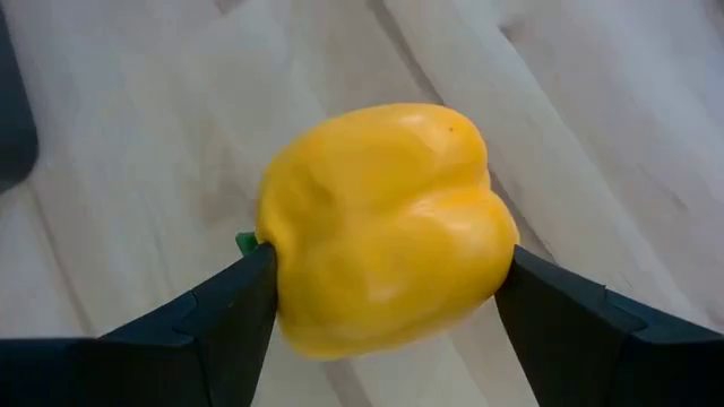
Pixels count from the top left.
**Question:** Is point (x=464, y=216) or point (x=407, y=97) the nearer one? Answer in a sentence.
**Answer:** I'd say point (x=464, y=216).

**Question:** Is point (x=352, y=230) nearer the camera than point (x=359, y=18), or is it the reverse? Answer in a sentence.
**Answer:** Point (x=352, y=230) is in front.

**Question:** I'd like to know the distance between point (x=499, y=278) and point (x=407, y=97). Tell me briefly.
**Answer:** About 4.1 in apart.

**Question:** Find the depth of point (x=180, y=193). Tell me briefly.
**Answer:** About 7.4 in.

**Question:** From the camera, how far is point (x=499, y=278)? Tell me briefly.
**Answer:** Roughly 3.6 in.

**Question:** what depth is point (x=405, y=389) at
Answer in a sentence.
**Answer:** I'd say 6.2 in.

